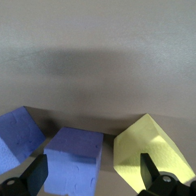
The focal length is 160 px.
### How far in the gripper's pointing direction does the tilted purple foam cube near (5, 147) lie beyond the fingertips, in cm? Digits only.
1.1

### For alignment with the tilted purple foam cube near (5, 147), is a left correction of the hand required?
Yes

